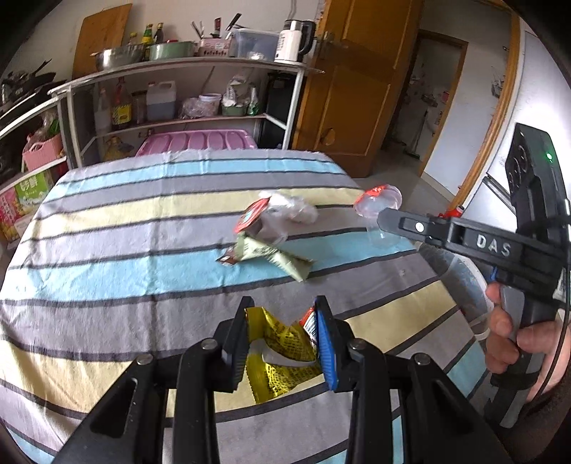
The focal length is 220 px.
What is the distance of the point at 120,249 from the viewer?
184 mm

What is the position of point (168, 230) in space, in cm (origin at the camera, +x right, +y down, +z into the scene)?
(-12.4, -1.6, 21.7)

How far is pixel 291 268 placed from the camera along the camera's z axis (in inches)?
7.68

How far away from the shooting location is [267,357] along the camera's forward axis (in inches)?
3.86

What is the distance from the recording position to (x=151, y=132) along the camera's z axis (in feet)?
2.928

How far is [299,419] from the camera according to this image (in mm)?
116

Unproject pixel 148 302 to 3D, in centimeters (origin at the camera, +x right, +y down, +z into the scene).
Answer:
(-11.2, 4.8, 15.5)

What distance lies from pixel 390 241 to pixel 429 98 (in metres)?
3.808

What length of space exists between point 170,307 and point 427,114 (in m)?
4.126

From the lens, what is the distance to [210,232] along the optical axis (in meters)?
0.227

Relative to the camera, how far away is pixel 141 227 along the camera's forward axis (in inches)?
8.28

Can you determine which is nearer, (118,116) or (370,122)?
(118,116)

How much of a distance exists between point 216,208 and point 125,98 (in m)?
1.046

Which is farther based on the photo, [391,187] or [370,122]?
[370,122]

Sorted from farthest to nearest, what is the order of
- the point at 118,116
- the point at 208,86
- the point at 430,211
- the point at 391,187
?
the point at 430,211, the point at 208,86, the point at 118,116, the point at 391,187

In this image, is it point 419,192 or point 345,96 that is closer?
point 345,96

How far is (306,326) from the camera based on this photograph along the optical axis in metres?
0.114

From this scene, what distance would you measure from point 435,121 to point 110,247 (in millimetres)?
4076

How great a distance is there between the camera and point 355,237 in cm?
26.4

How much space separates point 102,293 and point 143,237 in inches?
3.04

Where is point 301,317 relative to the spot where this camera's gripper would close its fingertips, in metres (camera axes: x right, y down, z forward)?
(0.016, 0.026, 0.046)

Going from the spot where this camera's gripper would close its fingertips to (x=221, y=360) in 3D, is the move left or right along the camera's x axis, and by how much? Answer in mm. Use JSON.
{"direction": "left", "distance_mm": 22}

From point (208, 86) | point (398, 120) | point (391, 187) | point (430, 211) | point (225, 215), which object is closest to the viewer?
point (391, 187)

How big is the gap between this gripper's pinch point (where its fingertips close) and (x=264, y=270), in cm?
7.7

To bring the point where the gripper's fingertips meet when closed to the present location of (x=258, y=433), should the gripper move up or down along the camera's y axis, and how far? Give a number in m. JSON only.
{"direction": "down", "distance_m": 0.090}

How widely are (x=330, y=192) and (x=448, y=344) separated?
0.894ft

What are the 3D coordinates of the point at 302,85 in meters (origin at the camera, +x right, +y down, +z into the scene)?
(0.111, -0.867, 0.959)
